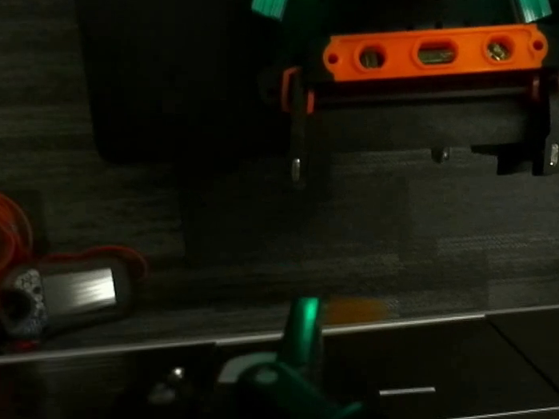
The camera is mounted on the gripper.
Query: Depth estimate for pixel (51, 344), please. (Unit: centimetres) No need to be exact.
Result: approx. 143 centimetres
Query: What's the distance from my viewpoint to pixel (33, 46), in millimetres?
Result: approx. 1369 millimetres
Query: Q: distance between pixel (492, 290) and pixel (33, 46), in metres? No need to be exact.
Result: approx. 1.18 metres
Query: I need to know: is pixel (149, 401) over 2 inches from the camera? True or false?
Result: true
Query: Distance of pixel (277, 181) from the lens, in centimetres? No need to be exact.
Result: approx. 139 centimetres
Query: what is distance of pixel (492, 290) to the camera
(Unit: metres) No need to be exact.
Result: approx. 1.40 metres
